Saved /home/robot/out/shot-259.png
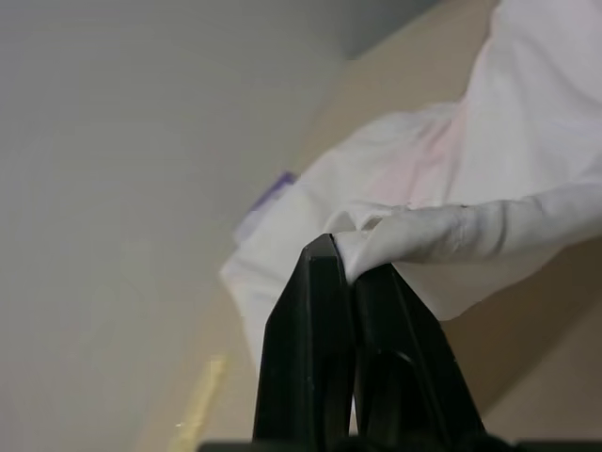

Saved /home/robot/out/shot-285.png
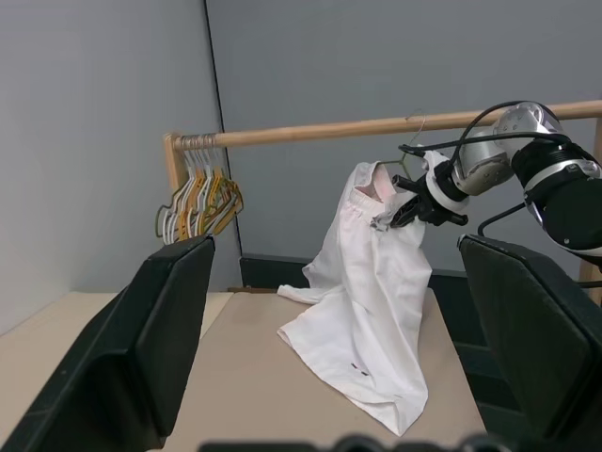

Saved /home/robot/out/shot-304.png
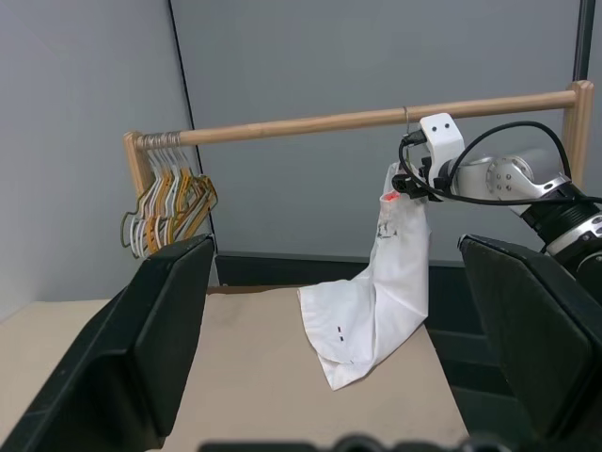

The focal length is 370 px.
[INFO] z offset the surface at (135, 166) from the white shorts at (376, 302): 13.7 centimeters
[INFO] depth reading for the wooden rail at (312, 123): 68.9 centimeters
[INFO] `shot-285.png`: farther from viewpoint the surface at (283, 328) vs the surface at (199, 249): The surface at (283, 328)
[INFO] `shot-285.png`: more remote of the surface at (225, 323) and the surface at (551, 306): The surface at (225, 323)
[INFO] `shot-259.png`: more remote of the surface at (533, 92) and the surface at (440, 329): The surface at (533, 92)
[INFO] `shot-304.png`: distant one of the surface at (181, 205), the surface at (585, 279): The surface at (181, 205)
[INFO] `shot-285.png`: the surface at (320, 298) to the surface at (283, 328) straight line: 9.8 centimeters
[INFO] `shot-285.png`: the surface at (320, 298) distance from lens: 65.6 centimeters
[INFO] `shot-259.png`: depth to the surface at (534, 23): 23.2 centimeters
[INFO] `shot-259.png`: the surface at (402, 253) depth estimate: 7.6 centimeters
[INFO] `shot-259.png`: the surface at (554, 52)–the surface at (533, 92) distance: 2.6 centimeters
